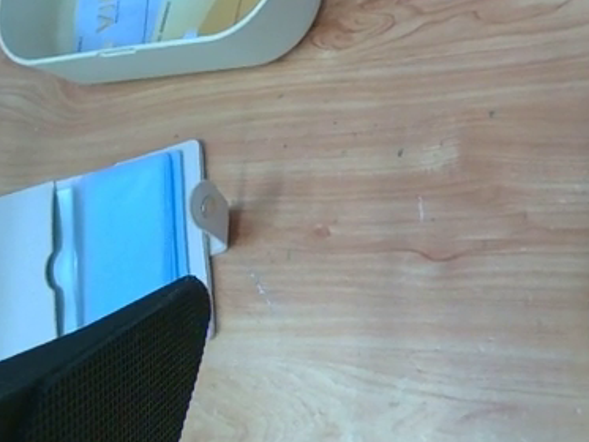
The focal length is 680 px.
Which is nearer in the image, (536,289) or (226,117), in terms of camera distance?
(536,289)

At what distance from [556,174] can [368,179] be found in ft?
0.288

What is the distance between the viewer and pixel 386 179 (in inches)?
12.28

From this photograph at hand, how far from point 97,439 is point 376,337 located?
20.7cm

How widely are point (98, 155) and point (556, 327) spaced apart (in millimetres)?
276

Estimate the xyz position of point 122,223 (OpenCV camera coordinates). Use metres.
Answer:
(-0.089, 0.001, 0.388)

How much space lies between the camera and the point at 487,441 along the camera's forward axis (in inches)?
10.59

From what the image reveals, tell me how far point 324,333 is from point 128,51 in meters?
0.168

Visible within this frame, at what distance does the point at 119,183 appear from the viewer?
1.290ft

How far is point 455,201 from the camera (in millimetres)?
291

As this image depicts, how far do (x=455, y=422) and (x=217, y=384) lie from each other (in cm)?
12.4

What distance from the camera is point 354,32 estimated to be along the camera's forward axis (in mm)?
333

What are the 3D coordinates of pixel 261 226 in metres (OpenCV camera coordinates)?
(-0.015, 0.003, 0.345)

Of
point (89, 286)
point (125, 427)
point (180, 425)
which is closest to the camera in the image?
point (125, 427)

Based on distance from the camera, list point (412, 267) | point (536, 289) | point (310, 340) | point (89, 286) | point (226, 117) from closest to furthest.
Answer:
point (536, 289)
point (412, 267)
point (310, 340)
point (226, 117)
point (89, 286)

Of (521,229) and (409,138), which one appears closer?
(521,229)

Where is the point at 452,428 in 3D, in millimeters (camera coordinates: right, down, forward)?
(66, 87, 278)

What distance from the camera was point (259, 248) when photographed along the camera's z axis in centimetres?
34.4

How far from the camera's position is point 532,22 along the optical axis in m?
0.283

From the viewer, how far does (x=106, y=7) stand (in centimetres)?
41.4

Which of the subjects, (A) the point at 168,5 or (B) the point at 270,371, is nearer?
(B) the point at 270,371

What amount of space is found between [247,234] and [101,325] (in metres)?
0.230

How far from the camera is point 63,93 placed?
1.437ft
